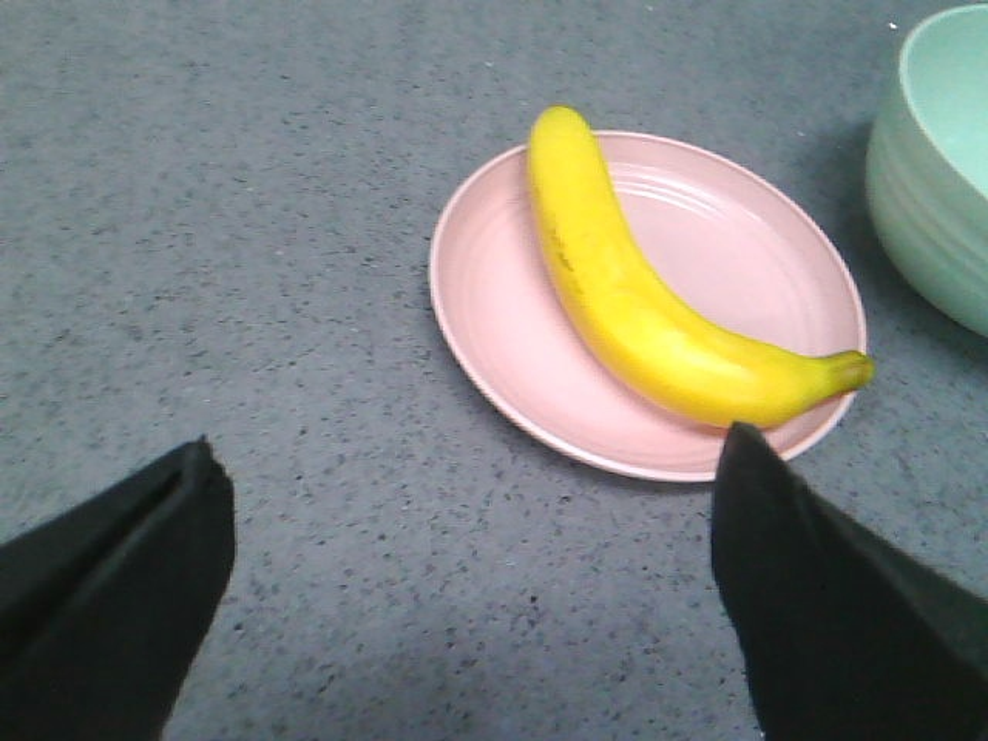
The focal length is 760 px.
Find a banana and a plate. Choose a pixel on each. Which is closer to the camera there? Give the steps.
Banana: at (698, 369), depth ≈ 29.7 cm
Plate: at (735, 247), depth ≈ 38.3 cm
Comparison: 29.7 < 38.3
Answer: banana
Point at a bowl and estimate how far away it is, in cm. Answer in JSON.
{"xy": [928, 145], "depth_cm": 30.3}
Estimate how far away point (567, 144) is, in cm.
34.7
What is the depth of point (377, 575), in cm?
27.4
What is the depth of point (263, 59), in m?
0.44
